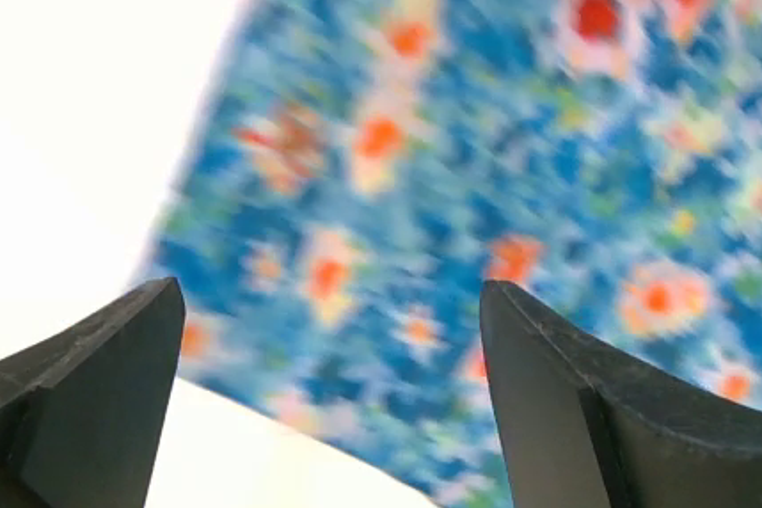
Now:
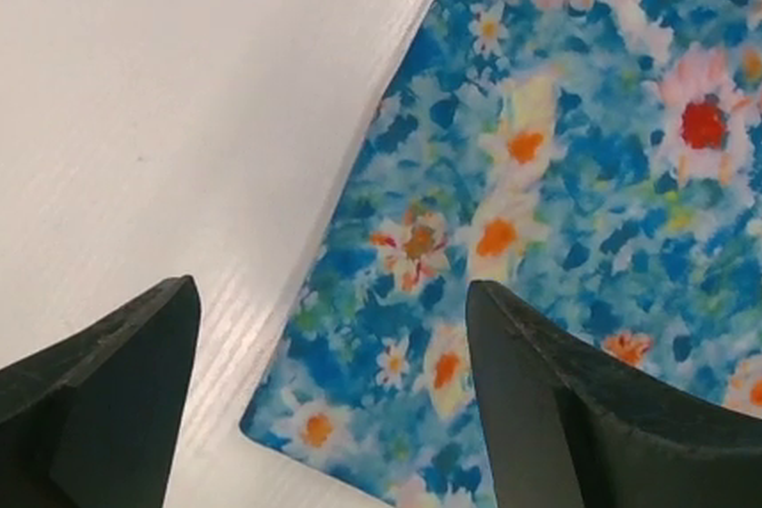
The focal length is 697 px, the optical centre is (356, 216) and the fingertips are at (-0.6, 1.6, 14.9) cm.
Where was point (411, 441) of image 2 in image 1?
[289, 350]
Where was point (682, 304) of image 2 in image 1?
[576, 208]
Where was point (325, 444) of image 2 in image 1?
[199, 356]
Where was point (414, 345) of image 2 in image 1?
[292, 251]
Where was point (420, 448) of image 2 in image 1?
[298, 357]
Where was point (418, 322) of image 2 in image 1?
[295, 227]
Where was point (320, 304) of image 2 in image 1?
[189, 208]
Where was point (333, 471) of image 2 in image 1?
[209, 384]
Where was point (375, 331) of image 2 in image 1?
[249, 236]
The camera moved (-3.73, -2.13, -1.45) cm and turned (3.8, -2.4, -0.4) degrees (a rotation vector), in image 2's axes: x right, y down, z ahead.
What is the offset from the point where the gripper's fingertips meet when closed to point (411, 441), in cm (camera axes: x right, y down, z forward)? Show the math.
Match in image 1: (289, 350)
Lens distortion: small
Corrected for the turn = (289, 350) rotated by (-3.8, 2.4, 0.4) degrees = (316, 398)
Parallax in x = 316 - 411 = -95 px
Pixels from centre = 316 - 356 = -40 px
Depth = (focal length * move right - pixels from centre * move ahead) / parallax = (697 * (-3.73) - (-40) * (-1.45)) / (-95) = (-2599.81 - 58) / (-95) = -2657.81 / (-95) = 28.0 cm
Right of the camera = (x - centre x) * depth / focal length = (411 - 356) * 28.0 / 697 = 2.2 cm
Down from the camera = (y - centre y) * depth / focal length = (441 - 216) * 28.0 / 697 = 9.0 cm
Offset = (right, down, depth) - fingertips = (2.2, 9.0, 28.0) - (-0.6, 1.6, 14.9) = (2.8, 7.4, 13.1) cm
Would closing now pinch that exact spot? no
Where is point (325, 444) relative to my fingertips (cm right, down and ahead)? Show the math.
Match in image 1: (199, 356)
Lens distortion: small
Corrected for the turn = (199, 356) rotated by (-3.8, 2.4, 0.4) degrees = (226, 402)
Parallax in x = 226 - 325 = -99 px
Pixels from centre = 226 - 356 = -130 px
Depth = (focal length * move right - pixels from centre * move ahead) / parallax = (697 * (-3.73) - (-130) * (-1.45)) / (-99) = (-2599.81 - 188.5) / (-99) = -2788.31 / (-99) = 28.2 cm
Right of the camera = (x - centre x) * depth / focal length = (325 - 356) * 28.2 / 697 = -1.3 cm
Down from the camera = (y - centre y) * depth / focal length = (444 - 216) * 28.2 / 697 = 9.2 cm
Offset = (right, down, depth) - fingertips = (-1.3, 9.2, 28.2) - (-0.6, 1.6, 14.9) = (-0.7, 7.6, 13.3) cm
Would closing now pinch that exact spot? no
